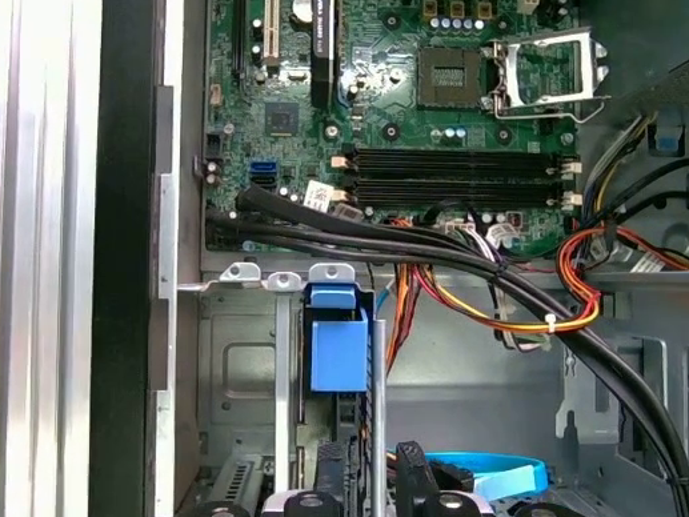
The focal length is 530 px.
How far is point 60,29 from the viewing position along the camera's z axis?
35.5cm

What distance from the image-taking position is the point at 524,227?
351mm

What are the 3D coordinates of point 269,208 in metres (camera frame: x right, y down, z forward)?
(-0.039, -0.026, 0.278)

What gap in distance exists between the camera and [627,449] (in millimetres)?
349

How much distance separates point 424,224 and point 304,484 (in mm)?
188

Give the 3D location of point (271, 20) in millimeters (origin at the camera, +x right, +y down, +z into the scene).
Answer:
(-47, -153, 337)

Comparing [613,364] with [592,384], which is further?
[592,384]

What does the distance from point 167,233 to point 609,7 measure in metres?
0.309

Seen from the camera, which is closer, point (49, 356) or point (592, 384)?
point (592, 384)

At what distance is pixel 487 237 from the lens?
0.338 meters

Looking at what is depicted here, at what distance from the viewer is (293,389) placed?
206 mm

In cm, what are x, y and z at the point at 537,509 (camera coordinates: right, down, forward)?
(3.8, 5.0, 10.4)

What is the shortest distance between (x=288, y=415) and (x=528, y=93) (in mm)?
270

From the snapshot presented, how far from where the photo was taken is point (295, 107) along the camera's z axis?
0.344 metres

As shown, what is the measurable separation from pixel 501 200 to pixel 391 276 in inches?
3.50

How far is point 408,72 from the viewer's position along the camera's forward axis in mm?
352

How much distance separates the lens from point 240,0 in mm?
342

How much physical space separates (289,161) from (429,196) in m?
0.093

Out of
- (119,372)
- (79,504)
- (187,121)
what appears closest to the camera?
(119,372)

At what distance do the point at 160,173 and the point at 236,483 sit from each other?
195 millimetres

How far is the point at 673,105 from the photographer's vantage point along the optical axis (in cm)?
32.8

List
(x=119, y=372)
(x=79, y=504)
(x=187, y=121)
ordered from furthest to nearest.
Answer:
(x=79, y=504) → (x=187, y=121) → (x=119, y=372)
